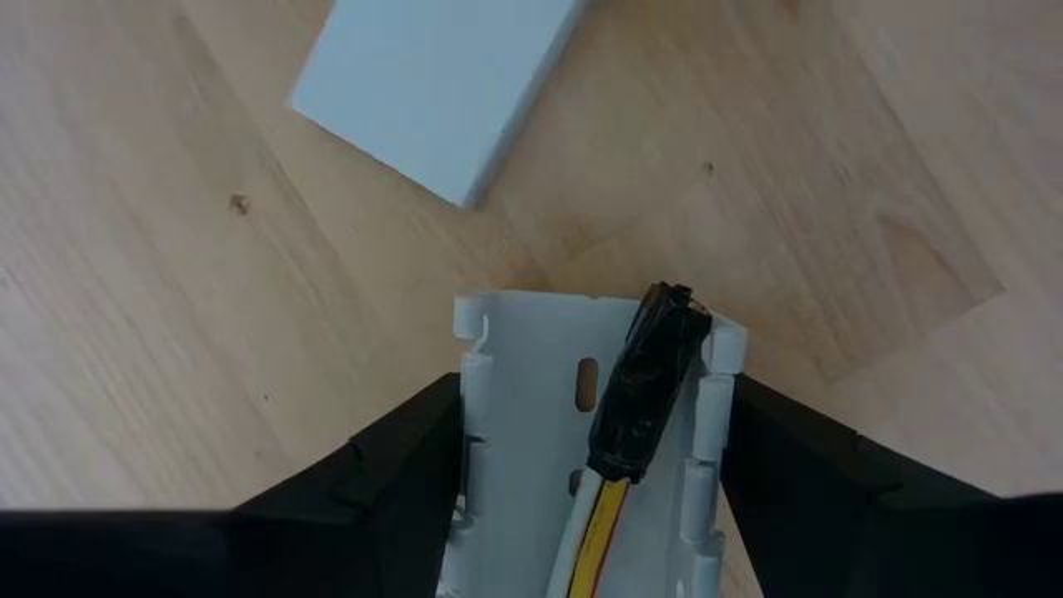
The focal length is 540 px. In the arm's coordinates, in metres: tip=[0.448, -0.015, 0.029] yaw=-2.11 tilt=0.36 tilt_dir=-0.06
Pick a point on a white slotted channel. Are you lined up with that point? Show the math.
White slotted channel: pixel (548, 414)
Where the gripper would land: (585, 398)
Gap right in the image ≈ -0.006 m
Gap up in the image ≈ -0.001 m
Image right, in the arm's axes = (cos(yaw), sin(yaw)) = (cos(-2.11), sin(-2.11)) = (-0.513, -0.858)
Image up, in the arm's axes = (-sin(yaw), cos(yaw)) = (0.858, -0.513)
Move = gap right × image right + gap up × image up = -0.006 × (-0.513, -0.858) + (-0.001) × (0.858, -0.513) = (0.002, 0.006) m
New position = tip + move = (0.448, -0.015) + (0.002, 0.006) = (0.450, -0.009) m
Distance to move = √(0.002² + 0.006²) = 0.006 m
Lined up (within 0.02 m)? 0.006 < 0.02, so yes
